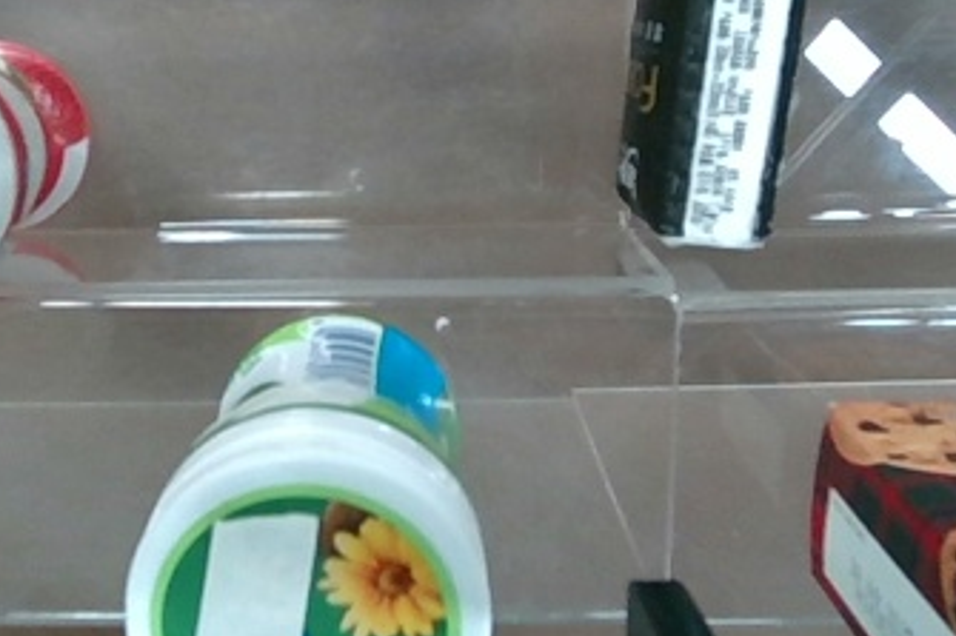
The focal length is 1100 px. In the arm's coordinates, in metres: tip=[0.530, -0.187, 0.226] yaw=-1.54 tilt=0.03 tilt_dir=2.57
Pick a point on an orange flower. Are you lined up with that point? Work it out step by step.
Orange flower: at (386, 586)
Spot straight below the gripper: (311, 579)
Offset right in the picture ~ 0.011 m
Offset up in the picture ~ -0.001 m
Picture right, in the arm's axes = (cos(yaw), sin(yaw)) = (cos(-1.54), sin(-1.54)) = (0.031, -1.000)
Picture up, in the arm's axes = (-sin(yaw), cos(yaw)) = (1.000, 0.031)
Move = offset right * picture right + offset up * picture up = 0.011 * (0.031, -1.000) + (-0.001) * (1.000, 0.031) = (-0.001, -0.011) m
New position = tip + move = (0.530, -0.187) + (-0.001, -0.011) = (0.529, -0.198) m
Distance to move = sqrt((-0.001)**2 + (-0.011)**2) = 0.011 m
Lined up (within 0.02 m)? 0.011 < 0.02, so yes
